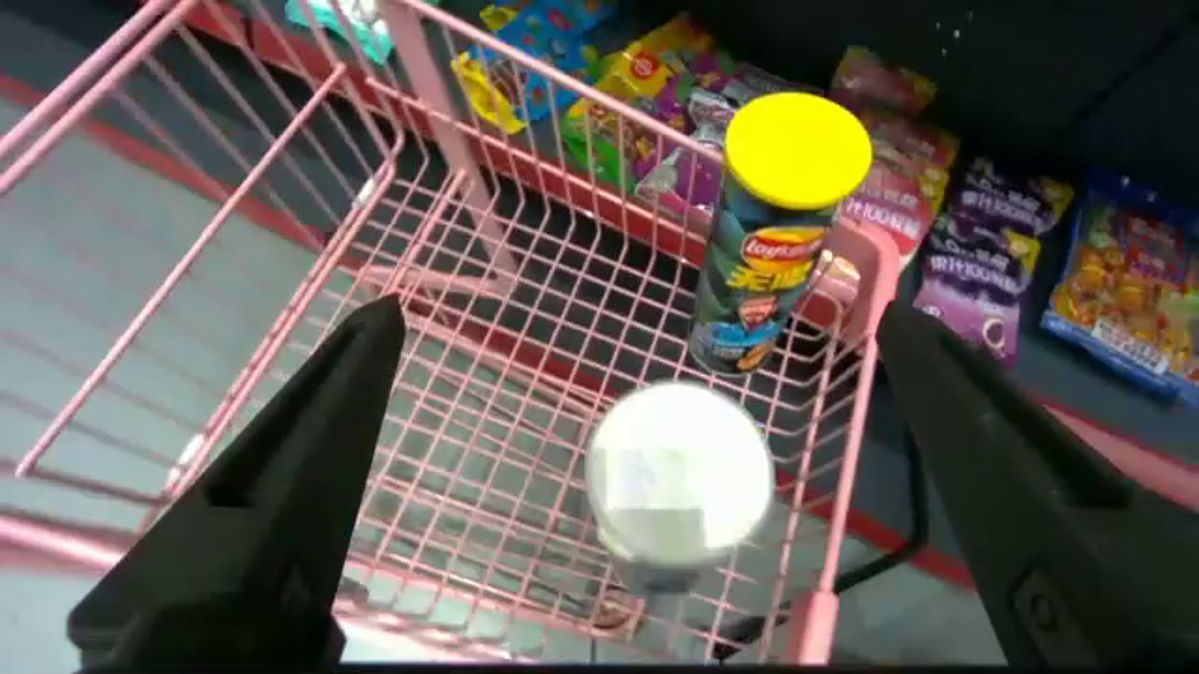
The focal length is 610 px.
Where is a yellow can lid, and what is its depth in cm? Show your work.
Pixel: (797, 139)
Endpoints: (725, 150), (870, 150)
Span in pixels = 870 - 725 = 145 px
Actual span ~ 6.8 cm
Depth = focal length * actual span / span in pixels = 610 * 6.8 / 145 = 28.6 cm
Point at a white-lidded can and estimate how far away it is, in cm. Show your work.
Pixel: (680, 468)
Endpoints: (602, 540), (747, 413)
Span in pixels = sqrt((747 - 602)**2 + (540 - 413)**2) = 193 px
Actual span ~ 7.1 cm
Depth = focal length * actual span / span in pixels = 610 * 7.1 / 193 = 22.4 cm
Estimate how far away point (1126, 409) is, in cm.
59.9
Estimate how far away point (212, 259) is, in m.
1.13
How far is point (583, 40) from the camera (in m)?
0.73
